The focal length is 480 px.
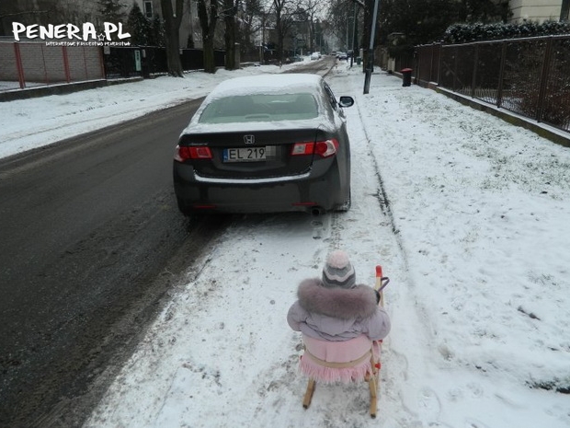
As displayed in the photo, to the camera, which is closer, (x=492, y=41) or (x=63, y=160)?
(x=63, y=160)

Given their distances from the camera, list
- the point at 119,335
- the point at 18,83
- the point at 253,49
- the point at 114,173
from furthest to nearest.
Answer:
the point at 253,49 > the point at 18,83 > the point at 114,173 > the point at 119,335

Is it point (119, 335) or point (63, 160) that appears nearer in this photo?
point (119, 335)

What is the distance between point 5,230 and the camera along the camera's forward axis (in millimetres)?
5249

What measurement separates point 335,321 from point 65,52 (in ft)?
70.8

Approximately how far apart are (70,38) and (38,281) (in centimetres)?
2595

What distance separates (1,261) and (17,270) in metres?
0.32

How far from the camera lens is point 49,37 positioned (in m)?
26.4

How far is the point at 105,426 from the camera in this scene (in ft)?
8.10

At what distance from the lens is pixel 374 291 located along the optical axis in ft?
8.11

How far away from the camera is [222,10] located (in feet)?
126

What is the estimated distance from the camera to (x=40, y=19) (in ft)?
101

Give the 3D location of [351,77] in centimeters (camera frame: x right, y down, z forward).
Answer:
(458, -936, 3276)

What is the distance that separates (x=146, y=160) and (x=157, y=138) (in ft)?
7.92

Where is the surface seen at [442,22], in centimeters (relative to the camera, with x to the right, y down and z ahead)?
(811, -983, 2452)

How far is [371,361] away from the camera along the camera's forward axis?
256 cm

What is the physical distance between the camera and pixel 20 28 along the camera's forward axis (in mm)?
29591

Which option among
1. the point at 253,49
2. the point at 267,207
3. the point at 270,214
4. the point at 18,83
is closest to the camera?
the point at 267,207

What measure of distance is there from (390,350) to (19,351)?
2.41 m

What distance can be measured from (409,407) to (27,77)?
64.8 feet

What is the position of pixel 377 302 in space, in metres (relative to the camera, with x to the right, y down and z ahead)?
(0.48, 0.46, 2.47)

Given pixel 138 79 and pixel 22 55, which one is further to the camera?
pixel 138 79

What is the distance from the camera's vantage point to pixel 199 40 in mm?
56609
